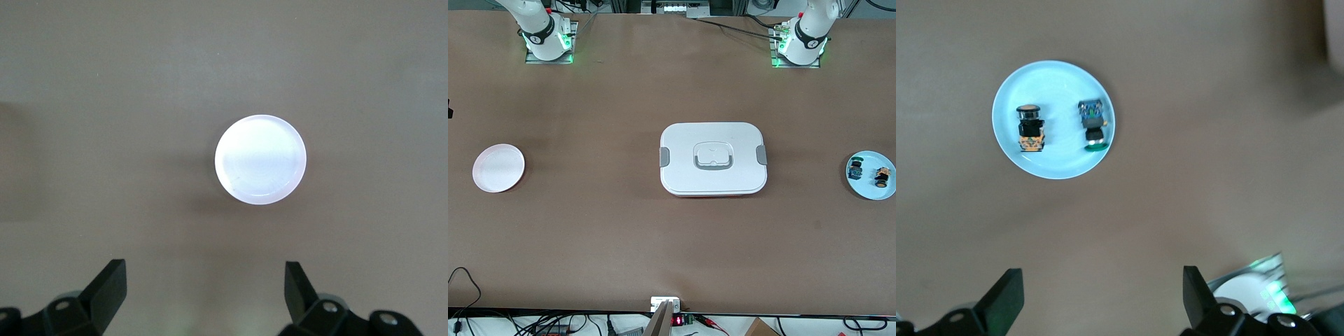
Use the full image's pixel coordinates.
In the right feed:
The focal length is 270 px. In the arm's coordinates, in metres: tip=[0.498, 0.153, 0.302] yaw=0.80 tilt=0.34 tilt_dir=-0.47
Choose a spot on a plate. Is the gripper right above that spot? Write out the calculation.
Plate: at (1053, 84)
Going straight down, the gripper lands at: (1095, 138)
Gap right in the picture ≈ -0.058 m
Gap up in the picture ≈ 0.080 m
Picture right, in the arm's axes = (cos(yaw), sin(yaw)) = (cos(0.80), sin(0.80)) = (0.697, 0.717)
Picture up, in the arm's axes = (-sin(yaw), cos(yaw)) = (-0.717, 0.697)
Move = gap right · picture right + gap up · picture up = -0.058 · (0.697, 0.717) + 0.080 · (-0.717, 0.697) = (-0.098, 0.014) m
New position = tip + move = (0.498, 0.153) + (-0.098, 0.014) = (0.400, 0.167) m
Length of the move = √((-0.098)² + 0.014²) = 0.099 m
Lined up (within 0.02 m)? 0.099 ≥ 0.02, so no
